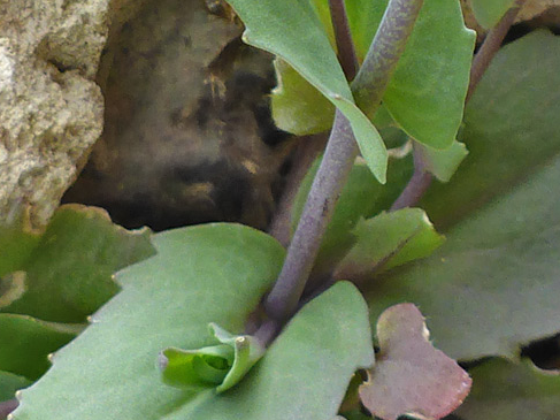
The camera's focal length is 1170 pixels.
| depth reading for the stem at (314, 221) | 86 mm |
